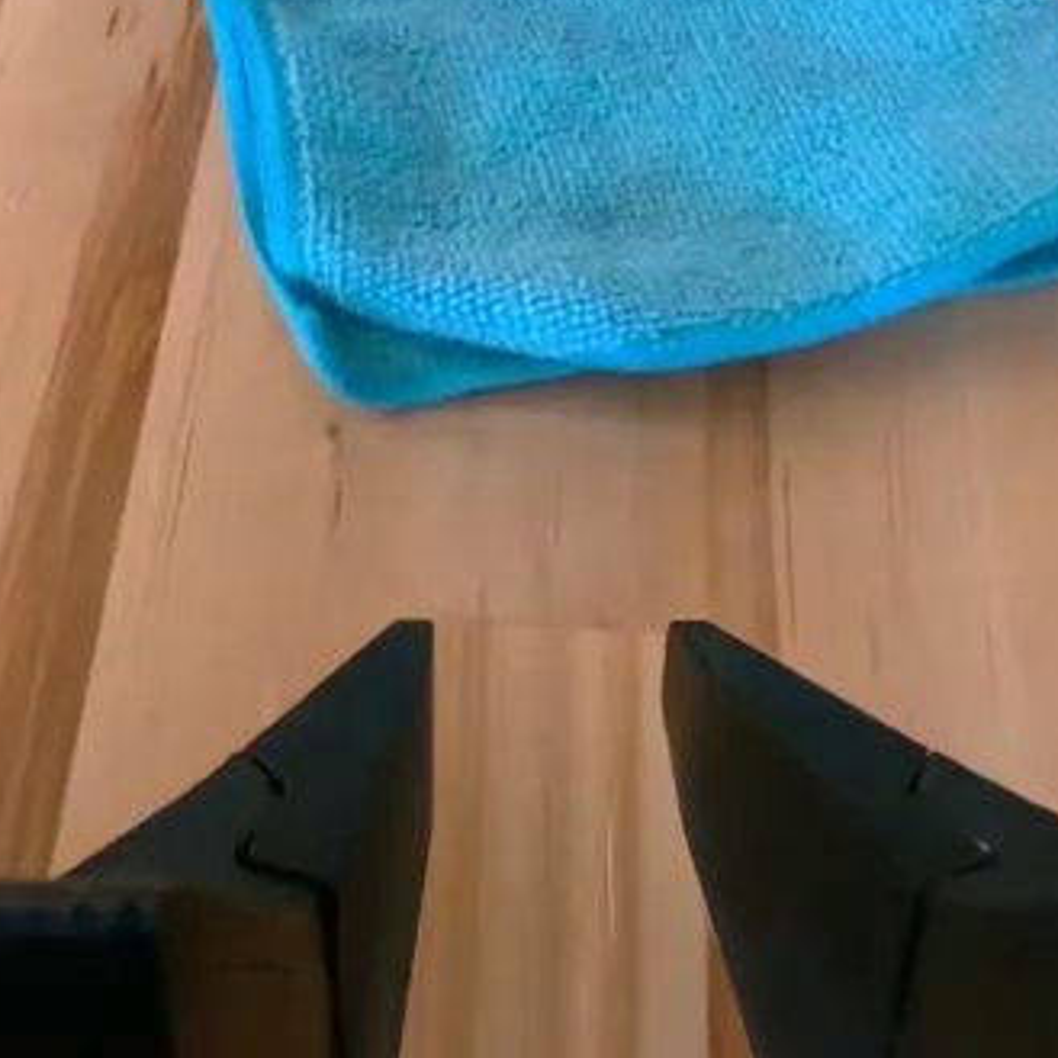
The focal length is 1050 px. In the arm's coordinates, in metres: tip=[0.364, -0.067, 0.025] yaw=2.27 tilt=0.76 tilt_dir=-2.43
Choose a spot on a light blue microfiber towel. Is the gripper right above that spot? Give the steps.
Light blue microfiber towel: pixel (673, 130)
Spot straight below the gripper: (548, 737)
Gap right in the image ~ 0.022 m
Gap up in the image ~ 0.095 m
Image right, in the arm's axes = (cos(yaw), sin(yaw)) = (cos(2.27), sin(2.27)) = (-0.644, 0.765)
Image up, in the arm's axes = (-sin(yaw), cos(yaw)) = (-0.765, -0.644)
Move = gap right * image right + gap up * image up = 0.022 * (-0.644, 0.765) + 0.095 * (-0.765, -0.644) = (-0.087, -0.044) m
Target = tip + move = (0.364, -0.067) + (-0.087, -0.044) = (0.277, -0.111) m
Length of the move = sqrt((-0.087)**2 + (-0.044)**2) = 0.097 m
Lined up (within 0.02 m)? 0.097 >= 0.02, so no
